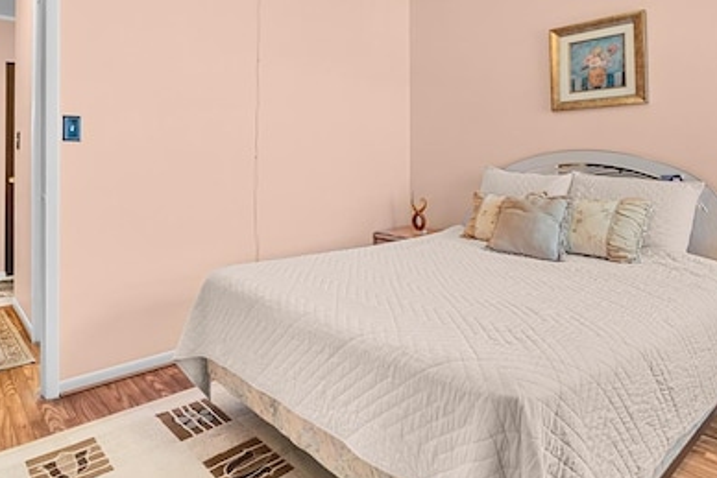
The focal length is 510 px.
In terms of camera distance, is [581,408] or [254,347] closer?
[581,408]

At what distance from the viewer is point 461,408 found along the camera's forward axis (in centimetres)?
124

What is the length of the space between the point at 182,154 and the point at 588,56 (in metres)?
2.54

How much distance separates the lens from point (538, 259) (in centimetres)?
257

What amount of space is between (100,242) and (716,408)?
287 centimetres

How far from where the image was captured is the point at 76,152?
2447 mm

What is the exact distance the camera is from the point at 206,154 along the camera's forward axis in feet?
9.68

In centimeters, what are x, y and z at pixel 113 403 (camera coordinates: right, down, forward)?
(-119, 78, 247)

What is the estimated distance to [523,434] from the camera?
115 centimetres

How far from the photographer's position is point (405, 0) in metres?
4.09

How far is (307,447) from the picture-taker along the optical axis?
178 cm

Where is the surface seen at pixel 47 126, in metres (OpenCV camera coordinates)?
(-1.53, -0.56, 2.34)

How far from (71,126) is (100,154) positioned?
0.20 m

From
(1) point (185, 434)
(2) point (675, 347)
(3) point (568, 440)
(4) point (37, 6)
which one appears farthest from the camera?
(4) point (37, 6)

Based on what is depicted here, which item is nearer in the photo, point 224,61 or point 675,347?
point 675,347

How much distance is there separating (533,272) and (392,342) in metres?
1.08

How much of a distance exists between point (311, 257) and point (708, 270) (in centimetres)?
180

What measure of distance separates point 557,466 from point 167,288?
228 cm

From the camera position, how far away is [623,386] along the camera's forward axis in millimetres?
1426

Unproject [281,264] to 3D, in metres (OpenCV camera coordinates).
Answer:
(-0.36, 0.11, 2.33)

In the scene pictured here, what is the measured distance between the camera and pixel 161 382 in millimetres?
2701

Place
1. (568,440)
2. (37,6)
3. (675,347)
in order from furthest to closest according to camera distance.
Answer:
(37,6) > (675,347) > (568,440)

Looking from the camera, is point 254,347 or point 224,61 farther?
point 224,61
